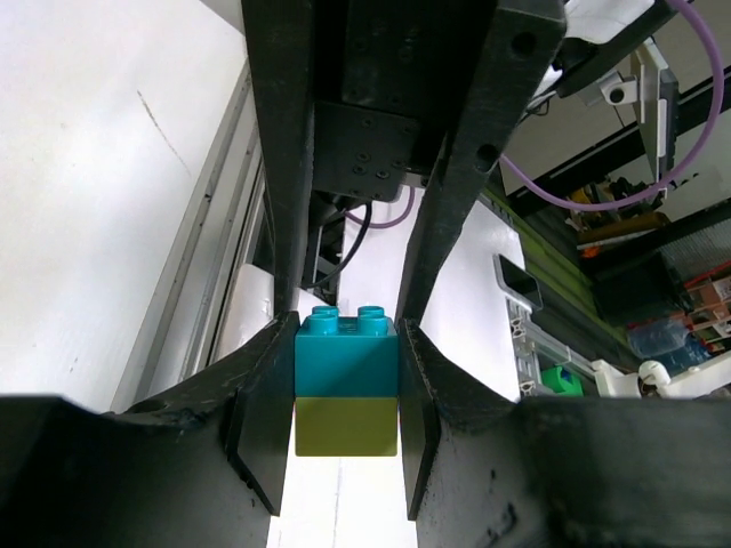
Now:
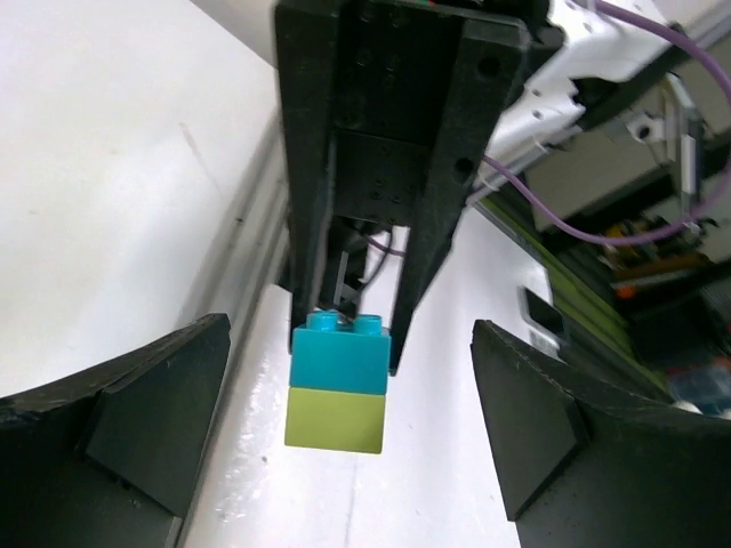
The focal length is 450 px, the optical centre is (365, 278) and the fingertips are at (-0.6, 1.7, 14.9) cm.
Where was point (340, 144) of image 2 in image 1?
[318, 117]
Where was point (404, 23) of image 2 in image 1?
out of view
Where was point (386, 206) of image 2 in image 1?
[370, 181]
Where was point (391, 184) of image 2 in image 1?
[375, 158]
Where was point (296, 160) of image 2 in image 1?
[273, 138]
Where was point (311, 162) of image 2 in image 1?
[289, 140]
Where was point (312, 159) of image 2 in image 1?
[290, 136]
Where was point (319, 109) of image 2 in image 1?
[296, 81]
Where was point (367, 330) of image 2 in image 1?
[372, 330]
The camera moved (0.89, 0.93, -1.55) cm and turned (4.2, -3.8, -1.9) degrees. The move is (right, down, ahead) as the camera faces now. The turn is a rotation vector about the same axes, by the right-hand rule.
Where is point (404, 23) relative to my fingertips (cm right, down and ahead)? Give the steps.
Same point in image 1: out of view, so can't triangulate
Depth ≈ 14.6 cm
Right of the camera = (x − centre x) × depth ÷ focal length = (404 − 365) × 14.6 ÷ 450 = 1.3 cm
Down from the camera = (y − centre y) × depth ÷ focal length = (23 − 278) × 14.6 ÷ 450 = -8.3 cm
Offset = (right, down, depth) − fingertips = (1.3, -8.3, 14.6) − (-0.6, 1.7, 14.9) = (1.9, -10.0, -0.3) cm
Between the fingers? no
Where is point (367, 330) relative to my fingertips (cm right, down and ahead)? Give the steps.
Same point in image 1: (372, 330)
Lens distortion: small
Corrected for the turn = (372, 330) rotated by (-4.2, 3.8, 1.9) degrees = (400, 365)
Disparity in y = 365 − 330 = 35 px
Pixels from centre = 365 − 278 = 87 px
Depth = (focal length × move down − pixels from centre × move ahead) ÷ disparity = (450 × 0.93 − 87 × (-1.55)) ÷ 35 = (418.5 − (-134.85)) ÷ 35 = 553.35 ÷ 35 = 15.8 cm
Right of the camera = (x − centre x) × depth ÷ focal length = (367 − 365) × 15.8 ÷ 450 = 0.1 cm
Down from the camera = (y − centre y) × depth ÷ focal length = (330 − 278) × 15.8 ÷ 450 = 1.8 cm
Offset = (right, down, depth) − fingertips = (0.1, 1.8, 15.8) − (-0.6, 1.7, 14.9) = (0.7, 0.1, 0.9) cm
Between the fingers? yes
